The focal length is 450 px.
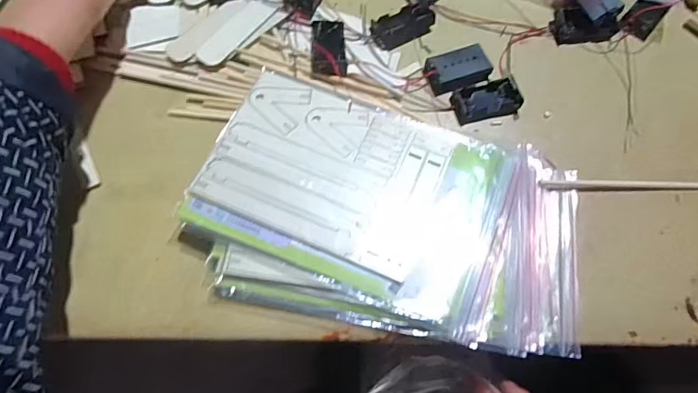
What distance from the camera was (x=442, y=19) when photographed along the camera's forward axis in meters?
0.466

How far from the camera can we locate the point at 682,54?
45.2 centimetres

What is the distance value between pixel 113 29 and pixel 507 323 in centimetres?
44.5

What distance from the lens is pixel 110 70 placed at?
0.427 m

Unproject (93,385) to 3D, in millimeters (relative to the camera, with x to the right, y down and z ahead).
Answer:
(-549, 406, 971)

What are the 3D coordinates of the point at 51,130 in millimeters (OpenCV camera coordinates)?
(-197, -44, 299)

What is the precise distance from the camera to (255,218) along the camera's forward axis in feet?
1.146

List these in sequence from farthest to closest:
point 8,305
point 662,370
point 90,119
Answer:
point 662,370 → point 90,119 → point 8,305

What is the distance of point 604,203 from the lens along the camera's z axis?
0.387 metres

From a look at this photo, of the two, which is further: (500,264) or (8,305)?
(500,264)

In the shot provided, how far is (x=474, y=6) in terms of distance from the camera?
47.7 cm

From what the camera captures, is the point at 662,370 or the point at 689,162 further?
the point at 662,370

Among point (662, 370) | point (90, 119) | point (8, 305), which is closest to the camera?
point (8, 305)

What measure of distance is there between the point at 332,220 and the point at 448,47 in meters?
0.229

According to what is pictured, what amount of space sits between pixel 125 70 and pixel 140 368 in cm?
80.4

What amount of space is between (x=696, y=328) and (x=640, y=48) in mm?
273

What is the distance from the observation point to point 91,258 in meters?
0.362

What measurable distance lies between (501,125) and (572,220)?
105mm

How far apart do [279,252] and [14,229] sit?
0.163 meters

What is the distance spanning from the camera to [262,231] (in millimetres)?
346

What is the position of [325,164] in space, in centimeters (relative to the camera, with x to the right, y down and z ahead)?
(-1.9, -2.6, 36.6)

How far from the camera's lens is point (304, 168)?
0.364m

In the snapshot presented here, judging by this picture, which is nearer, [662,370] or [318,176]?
[318,176]
